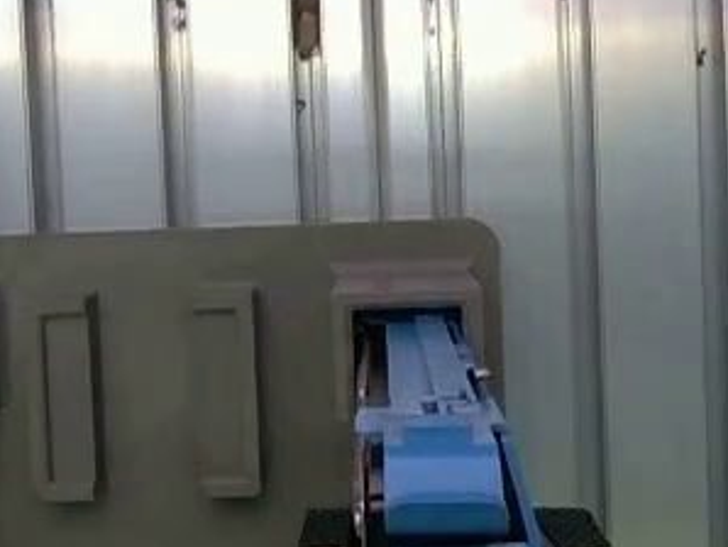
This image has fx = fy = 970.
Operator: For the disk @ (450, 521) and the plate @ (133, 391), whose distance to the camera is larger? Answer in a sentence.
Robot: Between the disk @ (450, 521) and the plate @ (133, 391), the one lying at greater depth is the plate.
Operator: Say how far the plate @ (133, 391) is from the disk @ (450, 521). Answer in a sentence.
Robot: The Euclidean distance from the plate @ (133, 391) to the disk @ (450, 521) measures 175 mm.
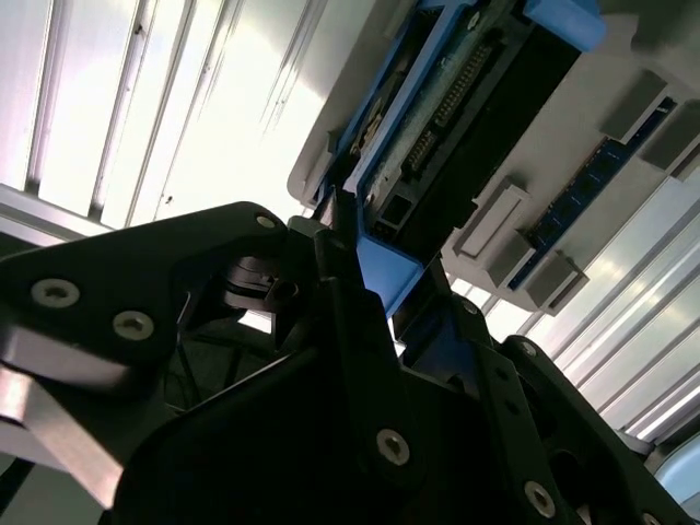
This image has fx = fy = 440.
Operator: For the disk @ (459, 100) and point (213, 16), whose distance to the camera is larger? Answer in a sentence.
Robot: Between the disk @ (459, 100) and point (213, 16), the one lying at greater depth is point (213, 16).
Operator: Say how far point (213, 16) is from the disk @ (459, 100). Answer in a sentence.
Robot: The Euclidean distance from point (213, 16) to the disk @ (459, 100) measures 183 mm.
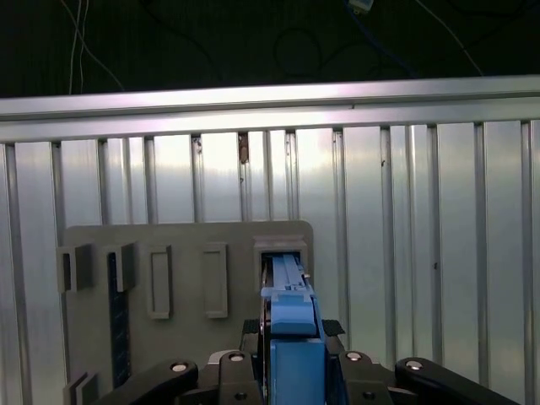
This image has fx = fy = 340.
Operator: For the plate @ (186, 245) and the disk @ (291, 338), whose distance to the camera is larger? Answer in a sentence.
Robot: Between the plate @ (186, 245) and the disk @ (291, 338), the one lying at greater depth is the plate.
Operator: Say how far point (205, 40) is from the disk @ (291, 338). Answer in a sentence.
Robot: The Euclidean distance from point (205, 40) to the disk @ (291, 338) measures 1105 mm.
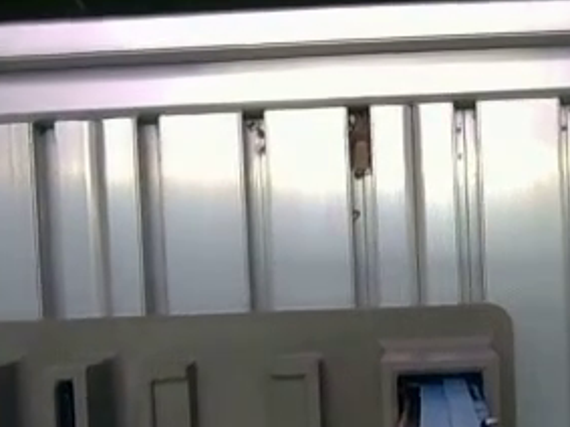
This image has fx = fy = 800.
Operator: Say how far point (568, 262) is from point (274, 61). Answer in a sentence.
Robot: The Euclidean distance from point (568, 262) to point (274, 61) measures 133 mm.
